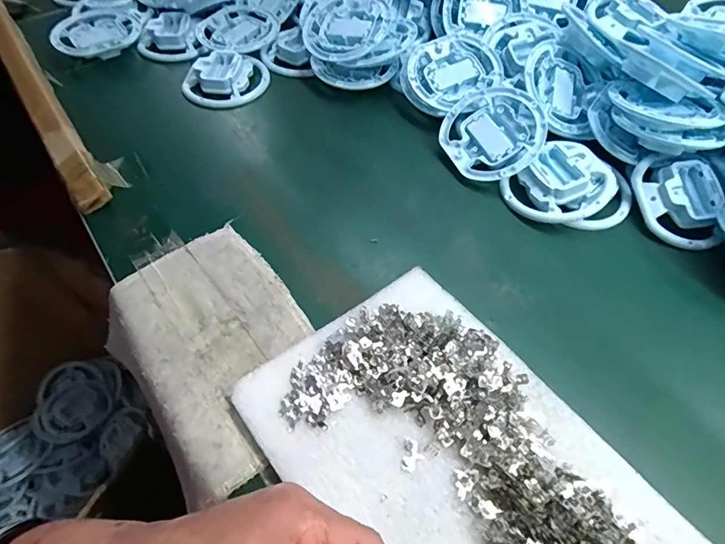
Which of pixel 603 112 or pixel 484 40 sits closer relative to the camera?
pixel 603 112

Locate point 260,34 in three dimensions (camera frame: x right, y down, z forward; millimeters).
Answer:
(-139, -325, 608)

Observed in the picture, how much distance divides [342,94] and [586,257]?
1.133ft

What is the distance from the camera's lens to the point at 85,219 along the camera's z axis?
44.5 cm

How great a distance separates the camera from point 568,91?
48.7cm

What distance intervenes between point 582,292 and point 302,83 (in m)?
0.42

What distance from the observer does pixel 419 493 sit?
296 mm

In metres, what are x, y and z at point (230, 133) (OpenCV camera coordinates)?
(-0.155, -0.163, 0.524)

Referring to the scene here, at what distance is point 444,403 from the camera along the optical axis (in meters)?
0.32

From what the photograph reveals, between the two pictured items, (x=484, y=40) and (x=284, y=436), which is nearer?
(x=284, y=436)

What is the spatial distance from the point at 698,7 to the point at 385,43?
15.70 inches

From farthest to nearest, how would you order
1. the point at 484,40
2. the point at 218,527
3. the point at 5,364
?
the point at 5,364 → the point at 484,40 → the point at 218,527

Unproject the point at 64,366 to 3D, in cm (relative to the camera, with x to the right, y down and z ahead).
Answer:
(-57.4, 18.1, 87.8)

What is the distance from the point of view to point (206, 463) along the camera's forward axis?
30.9cm

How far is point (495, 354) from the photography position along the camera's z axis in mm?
340

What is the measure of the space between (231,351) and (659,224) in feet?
1.33

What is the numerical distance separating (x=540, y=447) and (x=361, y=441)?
0.12 meters

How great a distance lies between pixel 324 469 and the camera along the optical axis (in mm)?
301

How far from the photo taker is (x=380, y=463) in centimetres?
30.5

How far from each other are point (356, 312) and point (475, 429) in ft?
0.41

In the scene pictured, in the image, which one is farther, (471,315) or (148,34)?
(148,34)

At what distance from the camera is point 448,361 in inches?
12.77

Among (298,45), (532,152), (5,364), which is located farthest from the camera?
(5,364)
